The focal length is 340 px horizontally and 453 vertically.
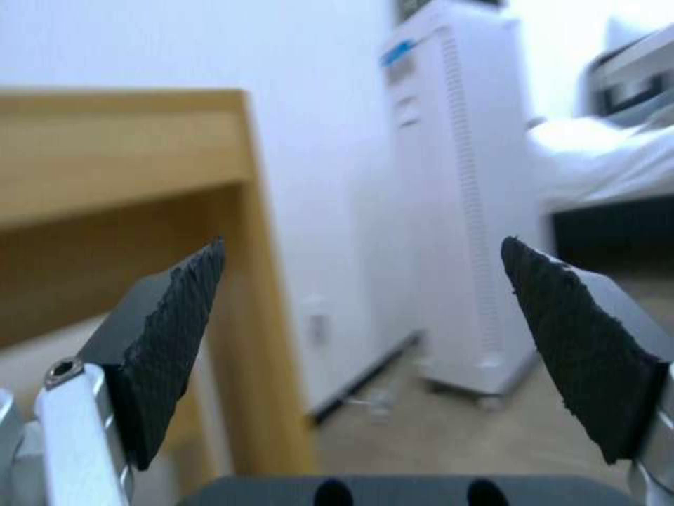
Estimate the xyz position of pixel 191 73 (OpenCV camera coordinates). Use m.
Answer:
(-0.462, -0.424, 1.072)

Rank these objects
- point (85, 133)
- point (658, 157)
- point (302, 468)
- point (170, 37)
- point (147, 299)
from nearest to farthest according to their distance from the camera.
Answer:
1. point (147, 299)
2. point (85, 133)
3. point (302, 468)
4. point (170, 37)
5. point (658, 157)

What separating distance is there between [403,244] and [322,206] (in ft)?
1.60

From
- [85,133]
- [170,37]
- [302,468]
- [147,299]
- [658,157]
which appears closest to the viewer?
[147,299]

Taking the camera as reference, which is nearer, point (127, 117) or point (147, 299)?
point (147, 299)

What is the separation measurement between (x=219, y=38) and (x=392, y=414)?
1153 millimetres

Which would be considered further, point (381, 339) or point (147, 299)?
point (381, 339)

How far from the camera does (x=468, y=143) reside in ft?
3.33

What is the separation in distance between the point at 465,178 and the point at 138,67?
984mm

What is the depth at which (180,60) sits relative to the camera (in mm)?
1048

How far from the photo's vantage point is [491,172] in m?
1.09

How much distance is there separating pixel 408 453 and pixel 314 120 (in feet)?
3.19

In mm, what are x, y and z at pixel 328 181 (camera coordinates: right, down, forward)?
(-39, -219, 1402)

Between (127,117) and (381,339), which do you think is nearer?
(127,117)

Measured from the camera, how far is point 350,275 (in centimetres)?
145.5

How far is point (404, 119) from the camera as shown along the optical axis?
3.743 ft

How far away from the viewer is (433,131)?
106.1cm

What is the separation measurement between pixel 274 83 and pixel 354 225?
53.9 cm

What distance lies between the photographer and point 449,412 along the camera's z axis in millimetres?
1161

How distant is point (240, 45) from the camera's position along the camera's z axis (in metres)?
1.18

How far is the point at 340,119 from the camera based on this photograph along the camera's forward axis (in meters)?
1.46

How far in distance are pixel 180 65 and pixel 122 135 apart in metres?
0.78

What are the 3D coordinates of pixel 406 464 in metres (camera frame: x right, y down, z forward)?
(0.202, 0.470, 1.003)
